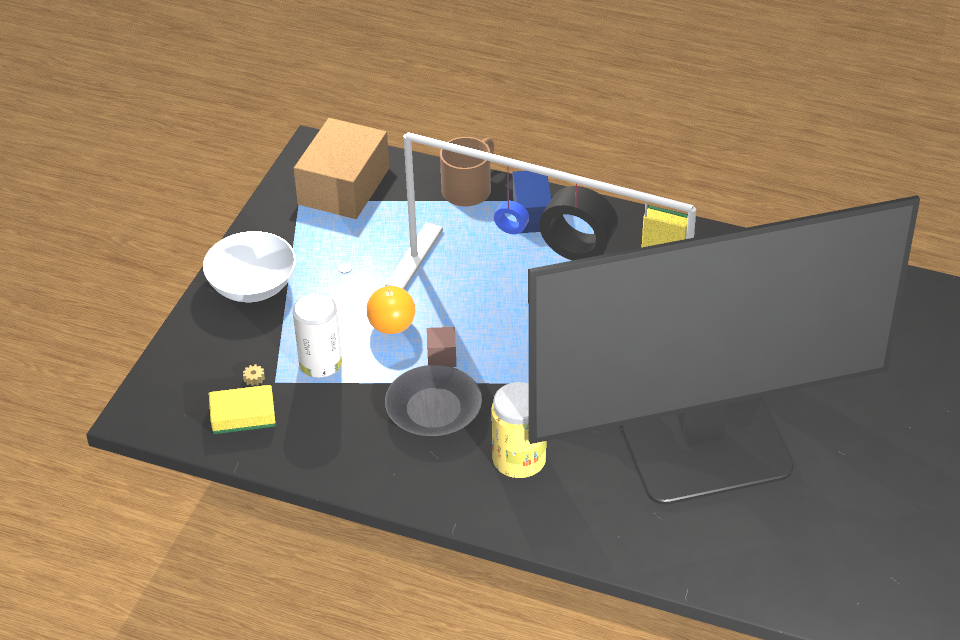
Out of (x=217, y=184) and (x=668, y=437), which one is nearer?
(x=668, y=437)

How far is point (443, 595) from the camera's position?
11.273 feet

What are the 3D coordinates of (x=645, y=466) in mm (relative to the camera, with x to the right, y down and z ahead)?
(239, 212, 2784)

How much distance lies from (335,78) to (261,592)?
149.1cm

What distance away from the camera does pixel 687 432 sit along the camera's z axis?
2.796 m

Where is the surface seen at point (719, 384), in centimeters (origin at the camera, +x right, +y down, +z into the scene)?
(33.8, 9.1, 271.6)

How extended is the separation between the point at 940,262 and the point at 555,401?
1.632m

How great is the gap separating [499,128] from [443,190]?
1174mm

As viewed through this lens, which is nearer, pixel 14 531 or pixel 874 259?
pixel 874 259

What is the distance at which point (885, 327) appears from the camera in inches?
107.10

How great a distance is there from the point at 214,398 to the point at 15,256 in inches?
54.34

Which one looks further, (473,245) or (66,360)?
(66,360)

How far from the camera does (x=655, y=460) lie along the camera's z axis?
279.2cm

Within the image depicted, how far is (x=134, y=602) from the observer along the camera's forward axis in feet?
11.280

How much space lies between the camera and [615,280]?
8.260 feet

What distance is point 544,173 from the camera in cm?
286.5

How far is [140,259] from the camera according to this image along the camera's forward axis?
4076mm
